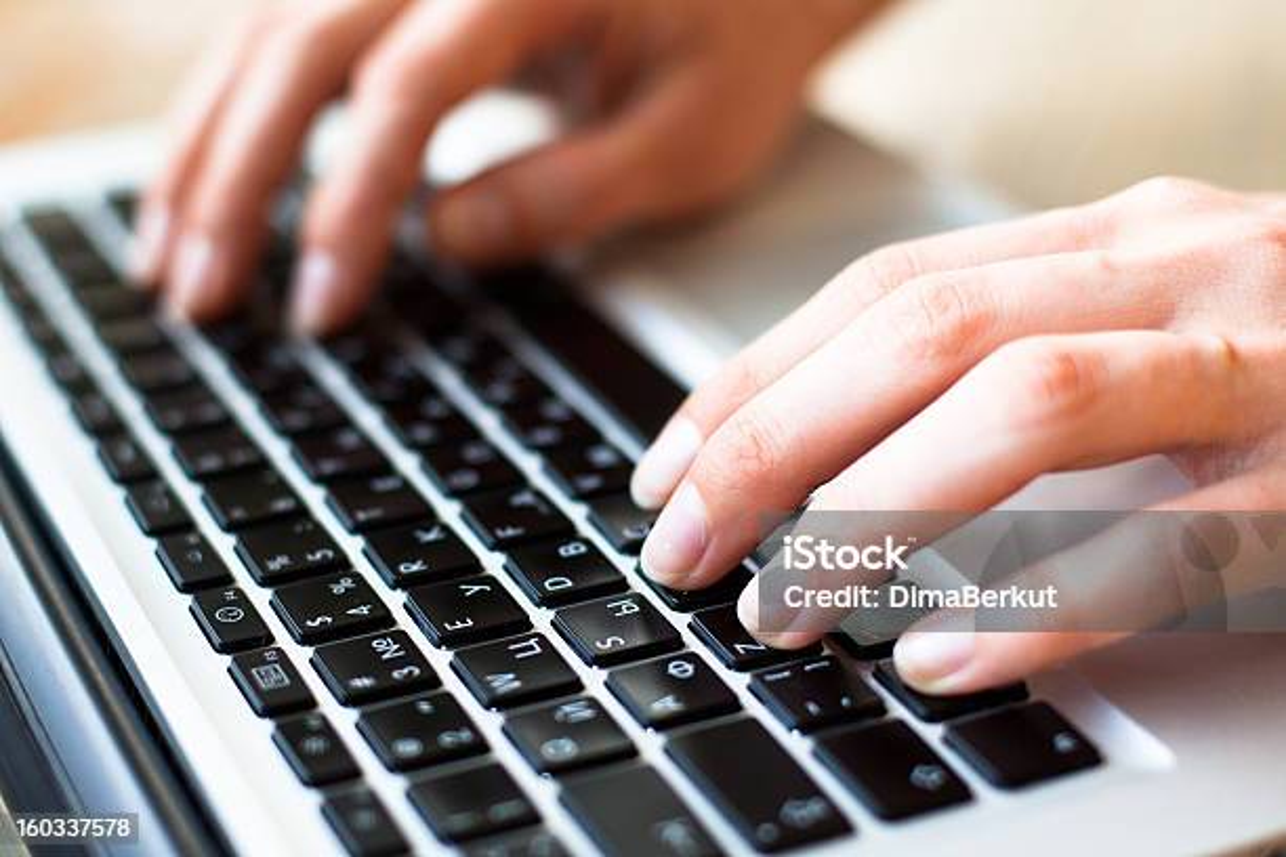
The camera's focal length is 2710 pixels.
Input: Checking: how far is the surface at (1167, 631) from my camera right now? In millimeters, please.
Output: Around 398mm
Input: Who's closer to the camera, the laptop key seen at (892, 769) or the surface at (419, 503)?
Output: The laptop key seen at (892, 769)
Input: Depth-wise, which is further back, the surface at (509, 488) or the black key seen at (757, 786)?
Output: The surface at (509, 488)
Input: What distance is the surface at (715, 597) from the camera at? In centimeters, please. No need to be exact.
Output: Around 40cm
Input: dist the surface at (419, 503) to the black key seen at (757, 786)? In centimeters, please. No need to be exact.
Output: Around 10cm
